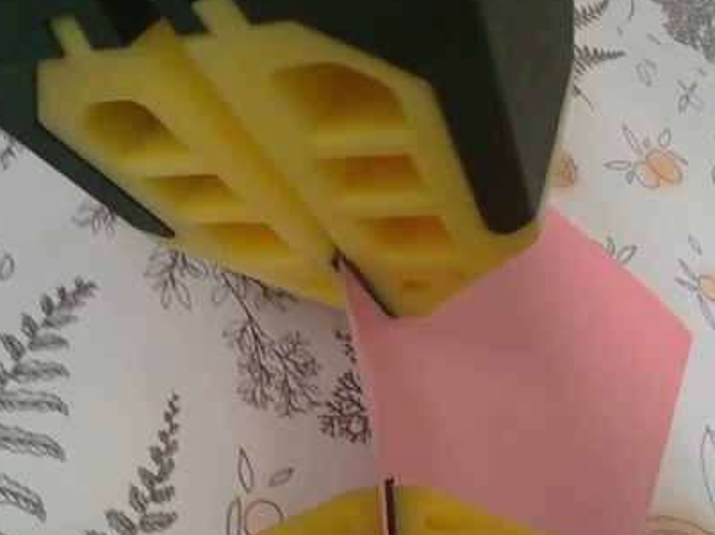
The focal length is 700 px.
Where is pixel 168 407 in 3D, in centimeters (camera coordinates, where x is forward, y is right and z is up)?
(13.1, -3.5, -2.6)

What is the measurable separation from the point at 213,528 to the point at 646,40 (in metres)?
0.222

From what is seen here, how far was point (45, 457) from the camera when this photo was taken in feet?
0.395

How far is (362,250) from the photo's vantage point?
0.285ft

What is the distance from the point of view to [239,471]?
129 mm

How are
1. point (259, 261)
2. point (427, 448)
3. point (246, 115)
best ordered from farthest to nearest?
point (427, 448)
point (259, 261)
point (246, 115)

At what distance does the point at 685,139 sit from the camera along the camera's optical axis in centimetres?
22.5

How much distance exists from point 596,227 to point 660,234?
0.023 meters

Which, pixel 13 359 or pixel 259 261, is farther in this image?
pixel 13 359

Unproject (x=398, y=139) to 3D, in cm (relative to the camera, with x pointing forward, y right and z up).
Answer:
(6.4, 0.4, 1.2)

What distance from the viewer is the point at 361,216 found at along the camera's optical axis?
7.9 centimetres

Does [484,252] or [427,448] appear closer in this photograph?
[484,252]

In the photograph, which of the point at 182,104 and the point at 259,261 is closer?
the point at 182,104

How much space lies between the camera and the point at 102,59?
0.063 metres

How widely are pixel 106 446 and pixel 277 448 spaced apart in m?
0.031

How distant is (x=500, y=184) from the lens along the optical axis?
67 millimetres

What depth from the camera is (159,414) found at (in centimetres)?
13.0

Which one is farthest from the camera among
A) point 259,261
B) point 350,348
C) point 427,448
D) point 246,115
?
point 350,348

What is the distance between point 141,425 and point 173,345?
1.7 centimetres

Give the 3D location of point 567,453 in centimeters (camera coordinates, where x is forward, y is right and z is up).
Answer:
(13.5, 4.1, -3.6)

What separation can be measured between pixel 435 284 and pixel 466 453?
46 mm

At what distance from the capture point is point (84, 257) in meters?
0.140
